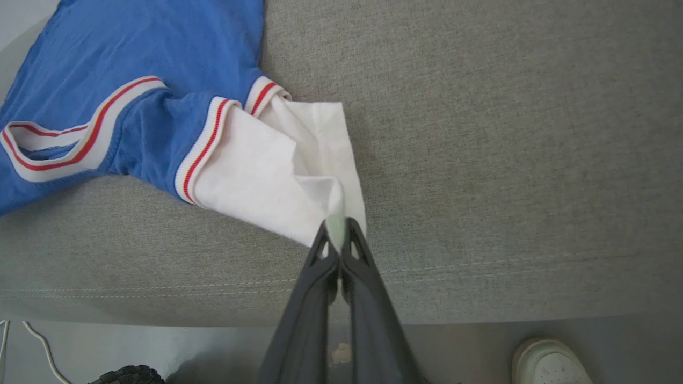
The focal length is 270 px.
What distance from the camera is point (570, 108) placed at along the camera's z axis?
13.3cm

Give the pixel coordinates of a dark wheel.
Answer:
(128, 374)

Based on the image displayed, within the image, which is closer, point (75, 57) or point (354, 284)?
point (354, 284)

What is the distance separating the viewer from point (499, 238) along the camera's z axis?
5.37 inches

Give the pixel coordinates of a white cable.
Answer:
[45,344]

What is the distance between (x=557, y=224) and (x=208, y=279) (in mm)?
209

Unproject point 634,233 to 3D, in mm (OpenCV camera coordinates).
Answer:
(141, 20, 121)

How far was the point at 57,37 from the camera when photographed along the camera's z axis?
275 mm

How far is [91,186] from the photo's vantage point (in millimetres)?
209

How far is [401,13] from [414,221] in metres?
0.132

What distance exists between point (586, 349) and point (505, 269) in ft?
1.207

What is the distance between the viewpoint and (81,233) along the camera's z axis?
20.6 cm

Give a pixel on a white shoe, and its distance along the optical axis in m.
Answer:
[546, 361], 0.325 m

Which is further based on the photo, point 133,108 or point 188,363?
point 188,363

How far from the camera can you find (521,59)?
0.142 m

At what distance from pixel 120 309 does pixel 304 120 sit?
0.722 ft

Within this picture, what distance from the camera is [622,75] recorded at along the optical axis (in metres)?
0.129

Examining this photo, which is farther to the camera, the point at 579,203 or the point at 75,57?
the point at 75,57

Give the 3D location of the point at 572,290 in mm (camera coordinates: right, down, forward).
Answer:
(116, 49, 129)

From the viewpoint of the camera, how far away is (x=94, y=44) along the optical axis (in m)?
0.253
